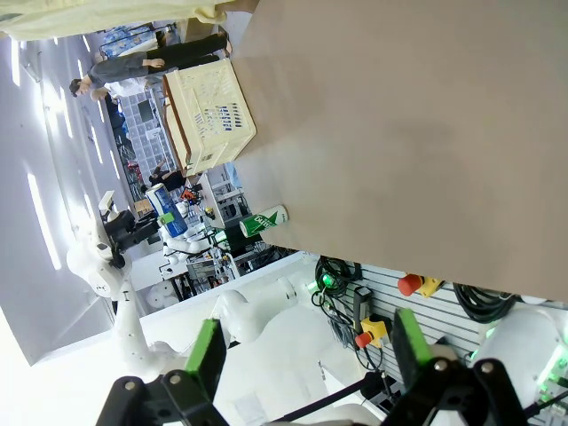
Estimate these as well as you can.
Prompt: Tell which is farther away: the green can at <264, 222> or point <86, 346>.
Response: Point <86, 346>.

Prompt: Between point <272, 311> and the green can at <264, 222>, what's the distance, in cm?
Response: 33 centimeters.

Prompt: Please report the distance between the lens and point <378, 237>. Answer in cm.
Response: 52 centimeters.

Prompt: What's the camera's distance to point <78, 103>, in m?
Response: 3.63 meters.

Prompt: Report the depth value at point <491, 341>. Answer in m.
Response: 0.41 meters.

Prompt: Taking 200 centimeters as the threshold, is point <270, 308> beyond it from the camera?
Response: No.

